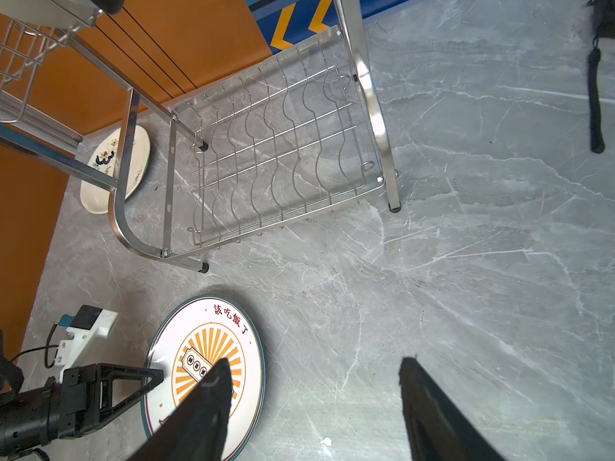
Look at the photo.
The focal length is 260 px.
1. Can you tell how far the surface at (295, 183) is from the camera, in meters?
0.409 meters.
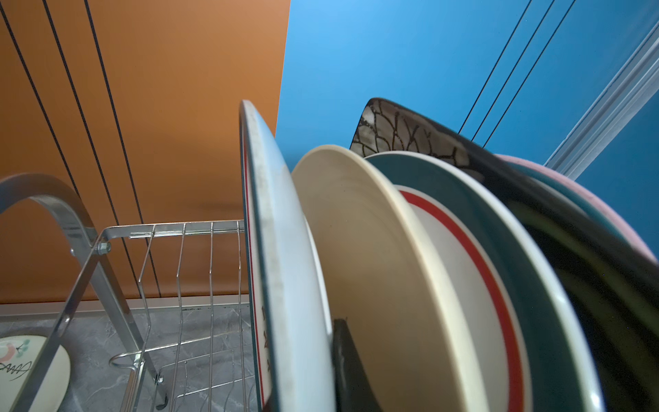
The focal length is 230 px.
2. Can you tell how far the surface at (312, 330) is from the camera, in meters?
0.062 meters.
